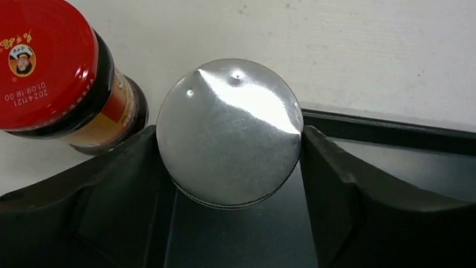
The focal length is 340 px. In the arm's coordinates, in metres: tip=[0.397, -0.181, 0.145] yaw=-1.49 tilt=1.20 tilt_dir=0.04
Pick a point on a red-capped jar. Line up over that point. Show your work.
Red-capped jar: at (46, 80)
Spot straight below the gripper: (230, 134)
Error right in the picture ≈ -0.082 m
Error up in the picture ≈ 0.022 m
Picture right, in the arm's axes = (cos(yaw), sin(yaw)) = (cos(-1.49), sin(-1.49)) = (0.081, -0.997)
Picture up, in the arm's axes = (-sin(yaw), cos(yaw)) = (0.997, 0.081)
Move = error right × picture right + error up × picture up = -0.082 × (0.081, -0.997) + 0.022 × (0.997, 0.081) = (0.015, 0.084) m
Target = tip + move = (0.397, -0.181) + (0.015, 0.084) = (0.412, -0.097) m
Distance to move = √(0.015² + 0.084²) = 0.085 m
Lined up to begin with (within 0.02 m)? 0.085 ≥ 0.02, so no
